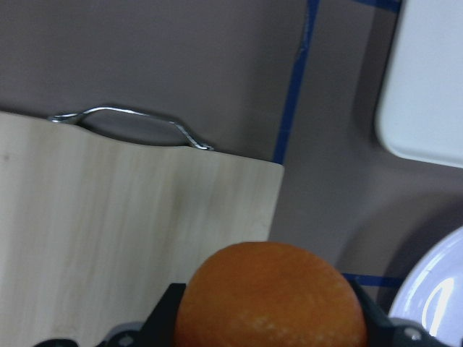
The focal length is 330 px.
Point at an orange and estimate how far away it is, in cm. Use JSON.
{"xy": [270, 296], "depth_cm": 10.9}
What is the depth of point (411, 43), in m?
0.28
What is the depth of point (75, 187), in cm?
23.9
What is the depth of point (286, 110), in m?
0.27
